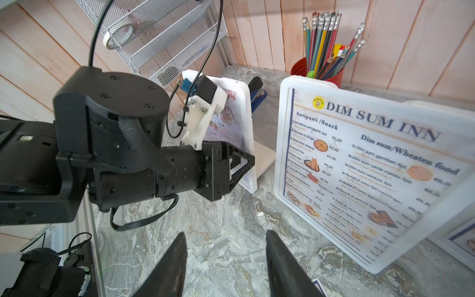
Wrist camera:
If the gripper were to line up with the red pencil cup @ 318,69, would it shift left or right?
Right

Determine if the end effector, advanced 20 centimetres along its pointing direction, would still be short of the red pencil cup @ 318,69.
Yes

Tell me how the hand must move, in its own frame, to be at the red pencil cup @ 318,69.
Right by 18.0 centimetres, up by 6.8 centimetres and forward by 30.2 centimetres

